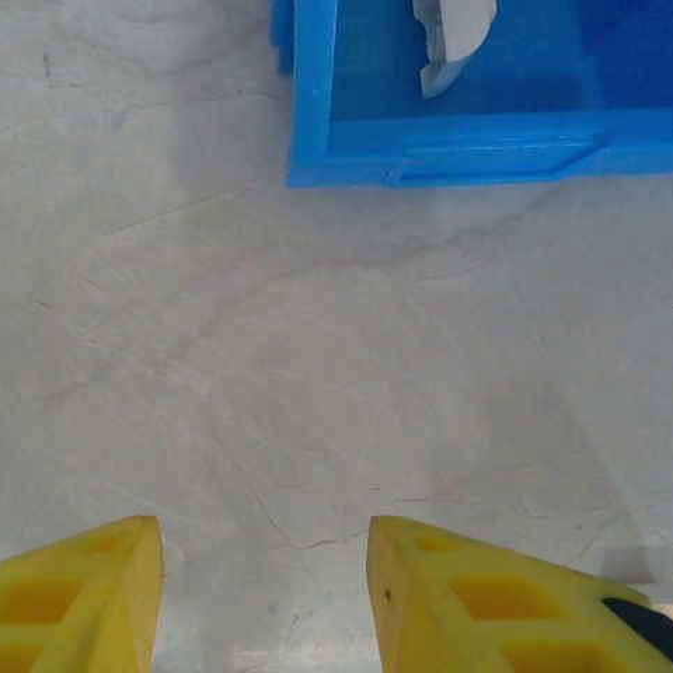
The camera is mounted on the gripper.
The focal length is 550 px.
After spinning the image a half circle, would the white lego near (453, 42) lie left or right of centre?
Left
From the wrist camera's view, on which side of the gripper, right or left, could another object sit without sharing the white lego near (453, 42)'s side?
Left
